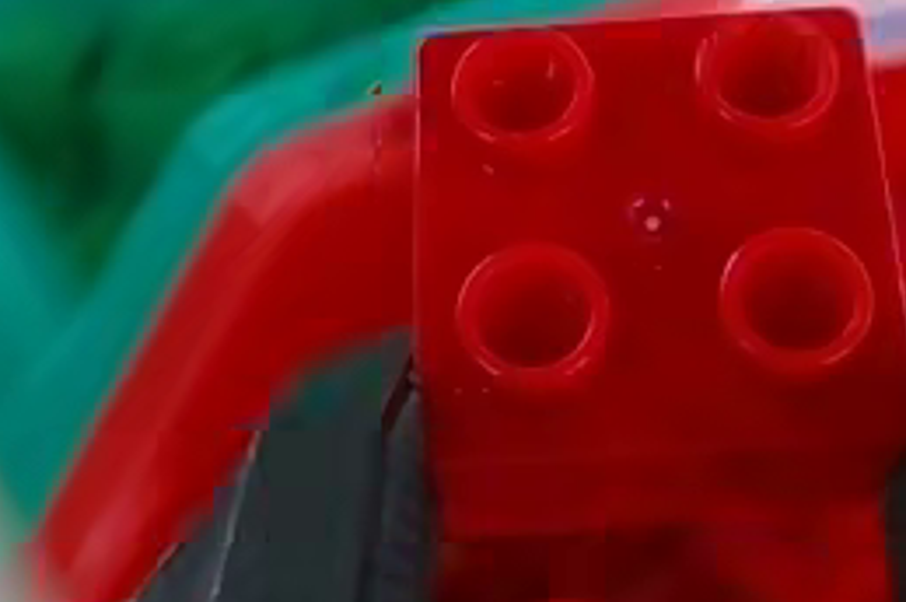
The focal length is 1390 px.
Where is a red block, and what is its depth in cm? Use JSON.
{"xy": [662, 313], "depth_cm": 8.9}
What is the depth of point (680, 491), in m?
0.089
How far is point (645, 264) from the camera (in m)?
0.091
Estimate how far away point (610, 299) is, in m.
0.090
